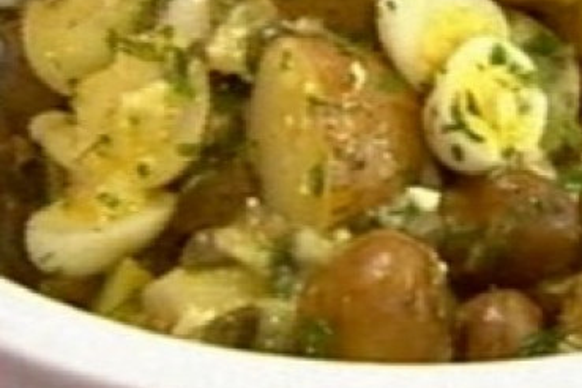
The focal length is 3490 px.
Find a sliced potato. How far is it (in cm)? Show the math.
Pixel: (332, 131)
Edges: (295, 37), (360, 212)
Size in the image = √((360 − 295)² + (212 − 37)²) = 187 px
Real size ≈ 4.8 cm
Distance from the camera = focal length × real size ÷ size in the image = 3490 × 4.8 ÷ 187 = 89.6 cm
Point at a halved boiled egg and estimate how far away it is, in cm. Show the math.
Pixel: (488, 109)
Edges: (486, 37), (488, 169)
Size in the image = √((488 − 486)² + (169 − 37)²) = 132 px
Real size ≈ 3.4 cm
Distance from the camera = focal length × real size ÷ size in the image = 3490 × 3.4 ÷ 132 = 89.9 cm
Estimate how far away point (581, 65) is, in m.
0.940
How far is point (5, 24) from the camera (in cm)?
99.3
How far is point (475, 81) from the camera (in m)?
0.903
